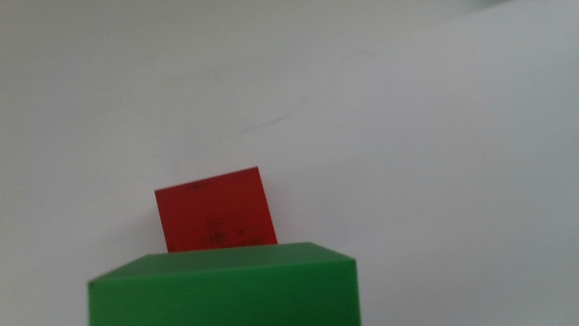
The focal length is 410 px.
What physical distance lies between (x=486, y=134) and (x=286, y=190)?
0.119 m

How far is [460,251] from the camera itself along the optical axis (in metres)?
0.236

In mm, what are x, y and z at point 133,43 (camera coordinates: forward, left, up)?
(245, 96, 73)

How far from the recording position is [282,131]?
241 millimetres

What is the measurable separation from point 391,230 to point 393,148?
0.048 metres

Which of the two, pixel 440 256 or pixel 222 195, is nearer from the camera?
pixel 222 195

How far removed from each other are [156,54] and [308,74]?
9.1 centimetres

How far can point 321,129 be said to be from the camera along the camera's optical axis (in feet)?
0.790

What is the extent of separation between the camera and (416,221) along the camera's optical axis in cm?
23.7

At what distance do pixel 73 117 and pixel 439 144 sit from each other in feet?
0.704

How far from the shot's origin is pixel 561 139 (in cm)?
23.3

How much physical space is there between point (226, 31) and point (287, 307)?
17.8cm

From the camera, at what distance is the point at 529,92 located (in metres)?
0.234

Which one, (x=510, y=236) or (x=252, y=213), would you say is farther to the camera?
(x=510, y=236)

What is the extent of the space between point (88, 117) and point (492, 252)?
9.75 inches

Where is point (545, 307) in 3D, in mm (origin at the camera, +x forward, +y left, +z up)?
(235, -144, -81)

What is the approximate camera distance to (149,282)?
11.9 cm

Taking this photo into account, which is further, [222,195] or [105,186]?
[105,186]

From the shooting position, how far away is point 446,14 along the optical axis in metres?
0.235

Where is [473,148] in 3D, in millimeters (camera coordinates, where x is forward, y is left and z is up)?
(237, -103, 9)

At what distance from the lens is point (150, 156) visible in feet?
0.792
